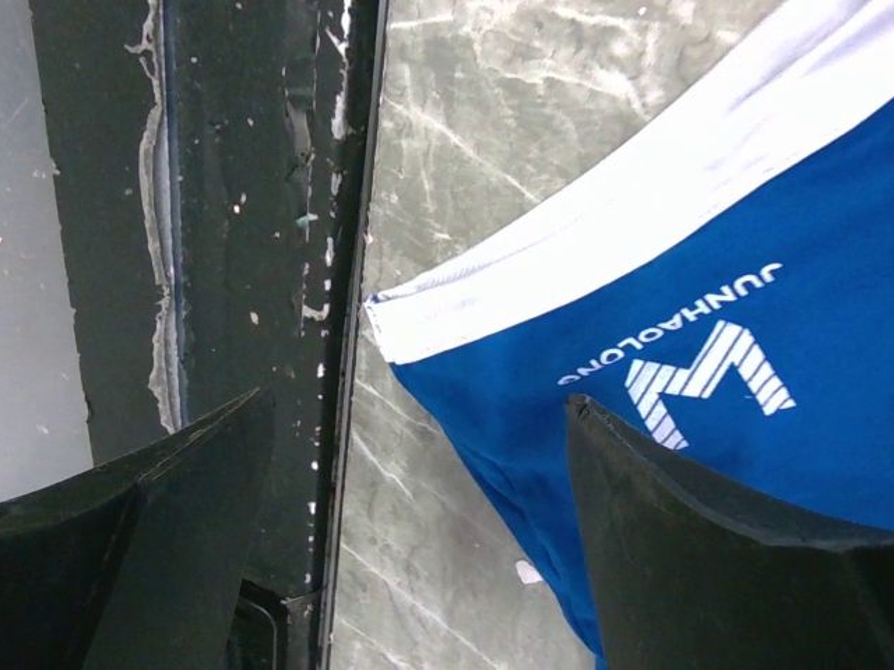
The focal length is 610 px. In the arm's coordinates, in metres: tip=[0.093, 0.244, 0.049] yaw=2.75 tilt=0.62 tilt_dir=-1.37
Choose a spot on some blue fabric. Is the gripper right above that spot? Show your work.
Blue fabric: pixel (865, 229)
Spot straight below the gripper: (453, 367)
Gap right in the image ≈ 0.092 m
Gap up in the image ≈ 0.045 m
Image right, in the arm's axes = (cos(yaw), sin(yaw)) = (cos(2.75), sin(2.75)) = (-0.924, 0.382)
Image up, in the arm's axes = (-sin(yaw), cos(yaw)) = (-0.382, -0.924)
Move = gap right × image right + gap up × image up = 0.092 × (-0.924, 0.382) + 0.045 × (-0.382, -0.924) = (-0.102, -0.006) m
Goal = tip + move = (0.093, 0.244) + (-0.102, -0.006) = (-0.009, 0.238) m
Length of the move = √((-0.102)² + (-0.006)²) = 0.102 m
Lined up (within 0.02 m)? 0.102 ≥ 0.02, so no
